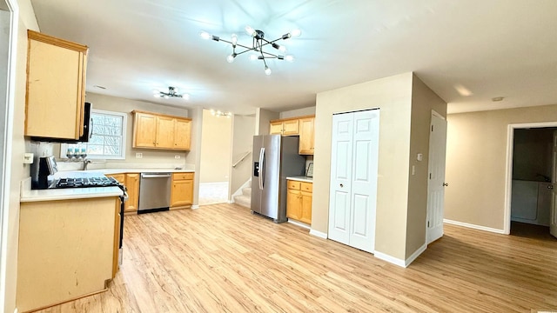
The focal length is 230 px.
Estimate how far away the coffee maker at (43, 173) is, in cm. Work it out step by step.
Opposite edges: (44, 156), (44, 189)
True size ≈ 31.8 cm
Apparent size = 189 - 156 = 33 px
Distance from the camera = focal length * true size / apparent size = 230 * 31.8 / 33 = 221.6 cm
